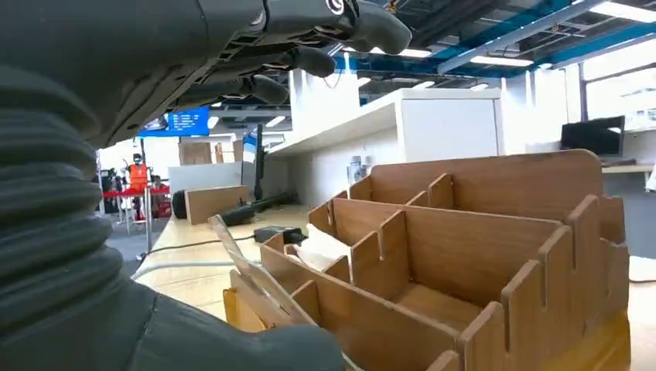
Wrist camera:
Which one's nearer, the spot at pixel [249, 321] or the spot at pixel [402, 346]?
The spot at pixel [402, 346].
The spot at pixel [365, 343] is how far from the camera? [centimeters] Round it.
16 cm.
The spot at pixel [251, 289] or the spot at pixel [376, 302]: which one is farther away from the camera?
The spot at pixel [251, 289].
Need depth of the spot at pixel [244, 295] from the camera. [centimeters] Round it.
24 cm.
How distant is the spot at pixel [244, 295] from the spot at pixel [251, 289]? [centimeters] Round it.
2 cm.
